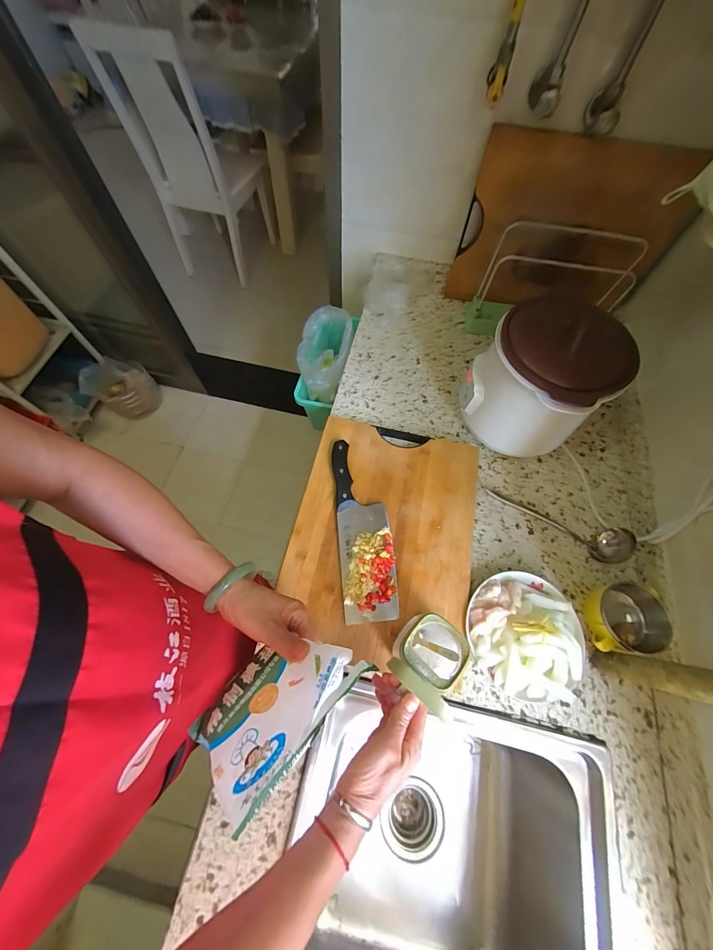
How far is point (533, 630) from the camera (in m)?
0.44
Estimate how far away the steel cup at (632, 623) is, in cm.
47.7
